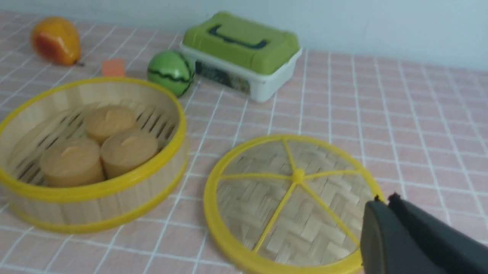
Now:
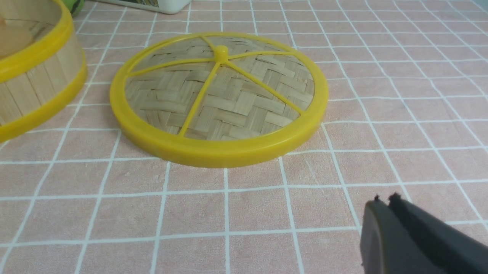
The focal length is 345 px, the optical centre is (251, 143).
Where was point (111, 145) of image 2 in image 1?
[198, 245]
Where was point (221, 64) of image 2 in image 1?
[296, 185]
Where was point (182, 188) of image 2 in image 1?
out of view
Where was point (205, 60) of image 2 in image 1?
[284, 178]
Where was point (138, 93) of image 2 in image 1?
[225, 199]
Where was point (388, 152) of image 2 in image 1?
out of view
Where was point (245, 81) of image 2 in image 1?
[314, 205]
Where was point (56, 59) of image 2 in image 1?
[169, 163]
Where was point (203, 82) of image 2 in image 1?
[279, 201]
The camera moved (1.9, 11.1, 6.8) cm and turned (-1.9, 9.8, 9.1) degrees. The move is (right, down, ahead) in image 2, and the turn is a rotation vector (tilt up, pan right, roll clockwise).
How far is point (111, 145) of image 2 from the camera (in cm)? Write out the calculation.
In image 1: (198, 245)
Lens distortion: small
With the camera's turn undone = (198, 245) rotated by (1.9, -9.8, -9.1) degrees = (153, 248)
Disparity in y = 248 - 145 = 103 px
Pixels from centre = 248 - 143 = 105 px
Depth = (focal length * move down - pixels from centre * move ahead) / disparity = (345 * 11.1 - 105 * 6.8) / 103 = (3829.5 - 714) / 103 = 3115.5 / 103 = 30.2 cm
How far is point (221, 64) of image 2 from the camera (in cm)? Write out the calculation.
In image 1: (296, 185)
Lens distortion: small
With the camera's turn undone = (296, 185) rotated by (1.9, -9.8, -9.1) degrees = (242, 170)
Disparity in y = 170 - 64 = 106 px
Pixels from centre = 170 - 143 = 27 px
Depth = (focal length * move down - pixels from centre * move ahead) / disparity = (345 * 11.1 - 27 * 6.8) / 106 = (3829.5 - 183.6) / 106 = 3645.9 / 106 = 34.4 cm
